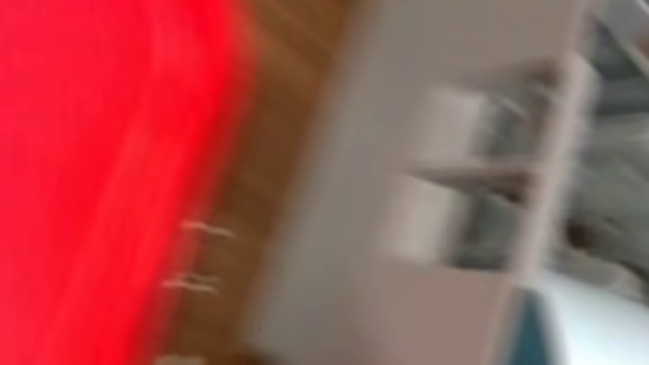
[request] What's the distance from my viewpoint to pixel (615, 256)? Roughly is fine. Spell it out.
[reply] thirteen inches
[request] What's the distance from my viewpoint to pixel (544, 159)? Roughly is fine. Spell it out.
[reply] seven inches
[request] What's the distance from my viewpoint to pixel (80, 284)? Roughly is fine. Spell it out.
[reply] seven inches
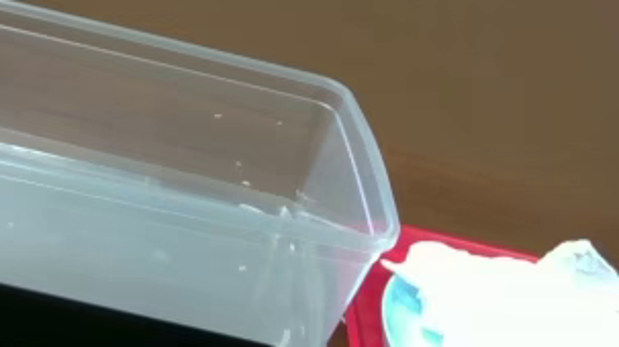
[request] What's the distance from my viewpoint to pixel (556, 282)? Roughly is fine. Spell it out.
[reply] sixteen inches
[request] What's the distance from my viewpoint to pixel (583, 105)? Roughly is fine. Spell it out.
[reply] twenty-four inches
[request] What's the distance from my viewpoint to pixel (156, 337)? Roughly is fine. Spell it out.
[reply] eleven inches
